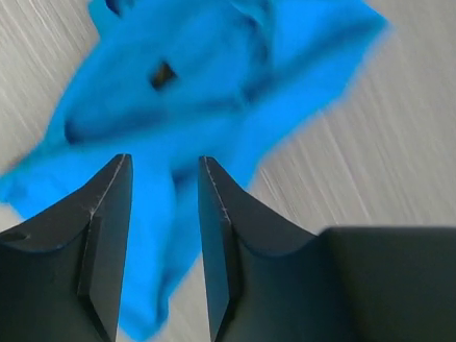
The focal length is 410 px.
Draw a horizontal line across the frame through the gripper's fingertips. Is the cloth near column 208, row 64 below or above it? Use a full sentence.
In the frame, the cloth near column 208, row 64 is above the gripper's fingertips.
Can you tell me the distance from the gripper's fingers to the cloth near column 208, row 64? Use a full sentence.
From the end effector fingertips to the cloth near column 208, row 64 it is 13.9 cm.
